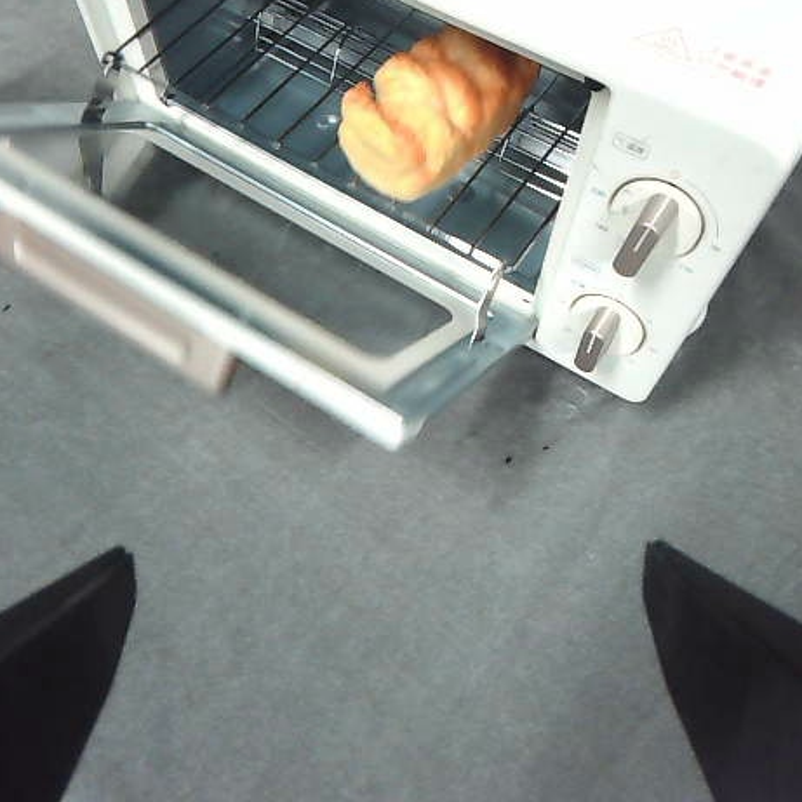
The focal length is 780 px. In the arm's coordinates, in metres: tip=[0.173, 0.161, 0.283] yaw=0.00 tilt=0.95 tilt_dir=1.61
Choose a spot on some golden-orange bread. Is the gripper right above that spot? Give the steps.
Golden-orange bread: at (451, 93)
Spot straight below the gripper: (414, 777)
Error right in the image ≈ 0.021 m
Error up in the image ≈ 0.262 m
Image right, in the arm's axes = (cos(yaw), sin(yaw)) = (cos(0.00), sin(0.00)) = (1.000, 0.000)
Image up, in the arm's axes = (-sin(yaw), cos(yaw)) = (0.000, 1.000)
Move = error right × image right + error up × image up = 0.021 × (1.000, 0.000) + 0.262 × (0.000, 1.000) = (0.021, 0.262) m
New position = tip + move = (0.173, 0.161) + (0.021, 0.262) = (0.194, 0.423) m
Distance to move = √(0.021² + 0.262²) = 0.263 m
Lined up (within 0.02 m)? 0.263 ≥ 0.02, so no
